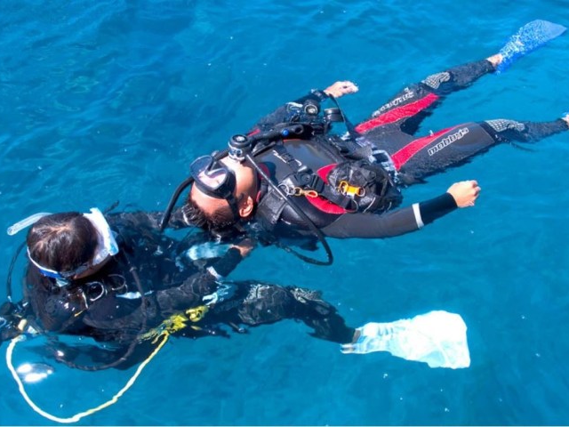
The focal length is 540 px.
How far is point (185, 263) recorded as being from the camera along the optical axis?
4012 millimetres

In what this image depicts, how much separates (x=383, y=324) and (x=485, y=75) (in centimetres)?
350

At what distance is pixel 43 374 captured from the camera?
14.3 feet

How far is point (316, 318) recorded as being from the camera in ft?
14.1

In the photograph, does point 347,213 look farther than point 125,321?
Yes

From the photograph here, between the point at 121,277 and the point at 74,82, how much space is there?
153 inches

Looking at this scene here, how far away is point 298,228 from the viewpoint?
12.8ft

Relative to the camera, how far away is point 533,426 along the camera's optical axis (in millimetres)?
4119

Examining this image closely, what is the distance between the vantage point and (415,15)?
23.6 feet

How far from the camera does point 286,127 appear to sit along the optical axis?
4356mm

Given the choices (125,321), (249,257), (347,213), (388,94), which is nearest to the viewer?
(125,321)

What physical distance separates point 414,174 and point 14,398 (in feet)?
12.4

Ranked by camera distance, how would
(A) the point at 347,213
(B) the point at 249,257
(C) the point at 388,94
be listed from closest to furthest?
(A) the point at 347,213 < (B) the point at 249,257 < (C) the point at 388,94

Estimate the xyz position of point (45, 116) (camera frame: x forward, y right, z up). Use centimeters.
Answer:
(599, -266, 108)

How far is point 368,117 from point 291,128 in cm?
137

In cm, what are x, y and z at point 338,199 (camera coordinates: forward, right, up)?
(397, 40, 10)

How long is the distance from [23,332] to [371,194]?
8.73ft

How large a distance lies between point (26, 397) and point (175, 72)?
421 cm

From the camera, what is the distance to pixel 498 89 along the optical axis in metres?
6.33

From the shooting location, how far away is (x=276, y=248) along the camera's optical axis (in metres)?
4.95

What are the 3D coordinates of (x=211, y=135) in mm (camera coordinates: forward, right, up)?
(5953, -811, 860)

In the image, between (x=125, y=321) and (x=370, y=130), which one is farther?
(x=370, y=130)
